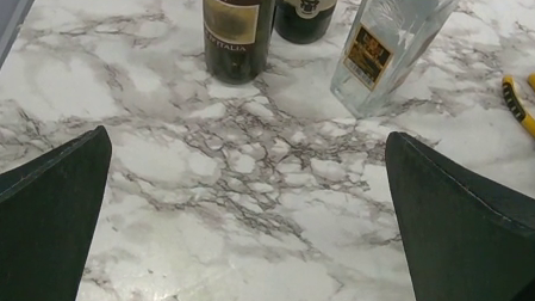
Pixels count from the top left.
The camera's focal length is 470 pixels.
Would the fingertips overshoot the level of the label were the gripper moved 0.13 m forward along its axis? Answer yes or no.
No.
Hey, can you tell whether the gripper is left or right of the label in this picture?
right
